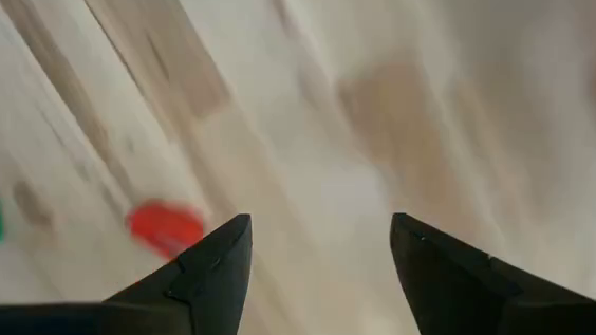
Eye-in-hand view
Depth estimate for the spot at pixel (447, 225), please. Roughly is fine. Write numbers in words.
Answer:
Seventeen centimetres
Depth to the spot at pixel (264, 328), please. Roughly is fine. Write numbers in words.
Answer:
Twenty centimetres
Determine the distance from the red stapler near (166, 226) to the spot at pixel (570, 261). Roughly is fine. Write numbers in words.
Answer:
Twenty centimetres
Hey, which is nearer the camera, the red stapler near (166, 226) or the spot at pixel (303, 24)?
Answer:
The spot at pixel (303, 24)
